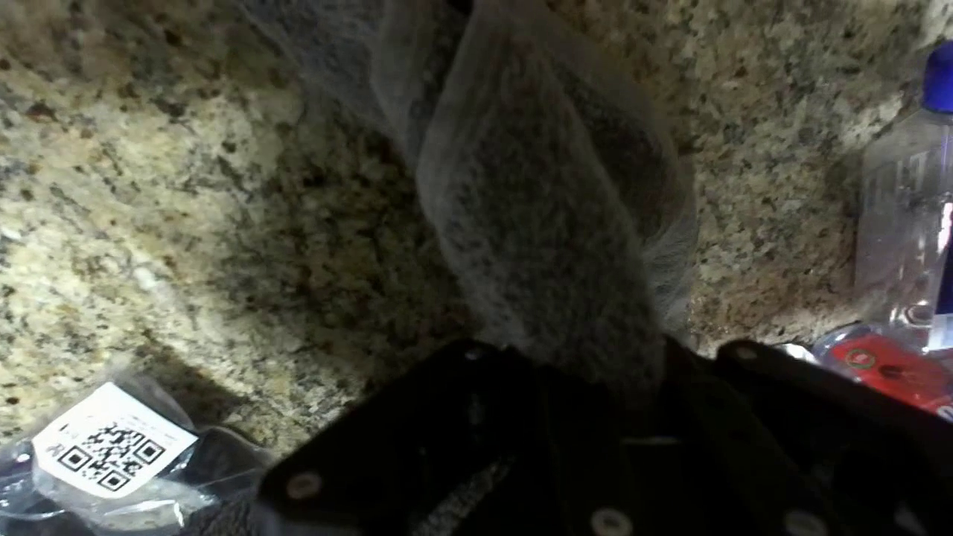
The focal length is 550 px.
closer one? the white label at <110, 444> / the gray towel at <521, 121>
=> The gray towel.
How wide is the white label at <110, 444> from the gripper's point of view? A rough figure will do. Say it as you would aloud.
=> Five centimetres.
